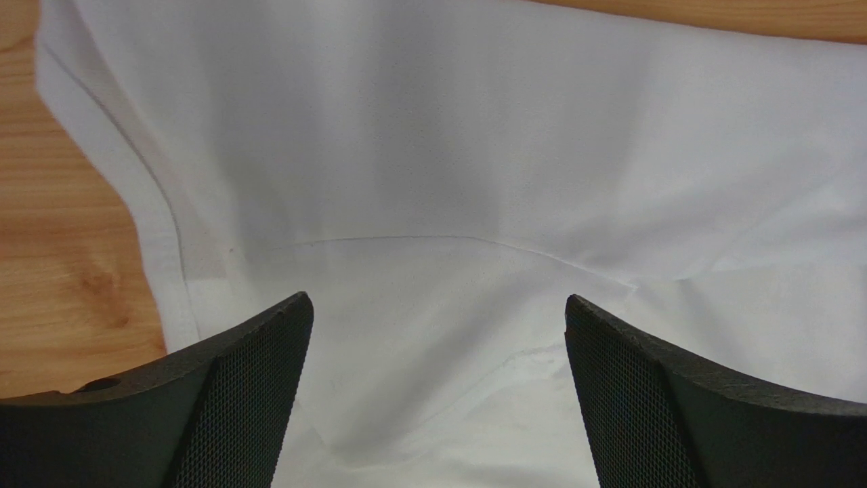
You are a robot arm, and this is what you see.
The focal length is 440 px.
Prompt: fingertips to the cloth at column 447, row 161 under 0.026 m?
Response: nope

